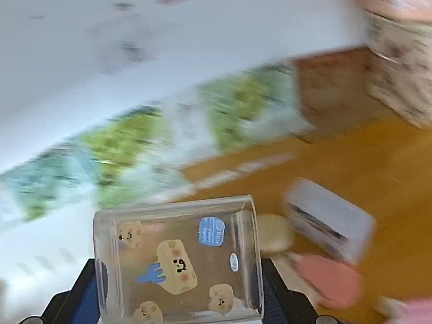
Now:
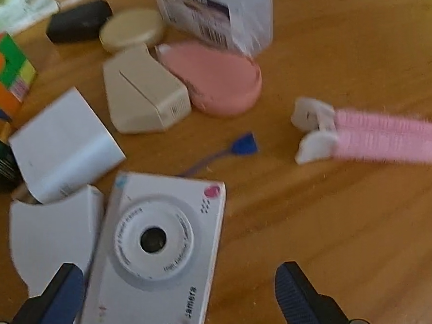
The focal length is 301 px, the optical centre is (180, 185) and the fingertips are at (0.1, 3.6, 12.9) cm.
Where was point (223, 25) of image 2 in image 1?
[339, 245]
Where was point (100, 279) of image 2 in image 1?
out of view
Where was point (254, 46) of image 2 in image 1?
[359, 259]
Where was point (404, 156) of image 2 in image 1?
out of view
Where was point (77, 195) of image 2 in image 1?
out of view
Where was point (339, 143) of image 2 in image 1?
out of view
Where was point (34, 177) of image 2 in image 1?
out of view
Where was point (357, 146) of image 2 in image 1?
out of view
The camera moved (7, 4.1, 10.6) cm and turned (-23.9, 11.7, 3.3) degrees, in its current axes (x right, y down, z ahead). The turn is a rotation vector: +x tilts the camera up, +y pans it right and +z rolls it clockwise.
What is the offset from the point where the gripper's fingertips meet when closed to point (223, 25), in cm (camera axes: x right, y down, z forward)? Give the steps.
Same point in image 1: (339, 245)
Lens distortion: too large to triangulate
Depth by eye: about 17.5 cm
Right of the camera: about 2.8 cm
Down from the camera: about -10.5 cm
Offset = (right, down, depth) - fingertips = (2.8, -10.5, 17.5) - (0.1, 3.6, 12.9) = (2.7, -14.1, 4.6) cm
Between the fingers? no
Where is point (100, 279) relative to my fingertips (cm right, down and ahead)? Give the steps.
Same point in image 1: out of view, so can't triangulate
Depth by eye: about 14.0 cm
Right of the camera: about -4.0 cm
Down from the camera: about 4.6 cm
Offset = (right, down, depth) - fingertips = (-4.0, 4.6, 14.0) - (0.1, 3.6, 12.9) = (-4.1, 1.0, 1.1) cm
Between the fingers? maybe
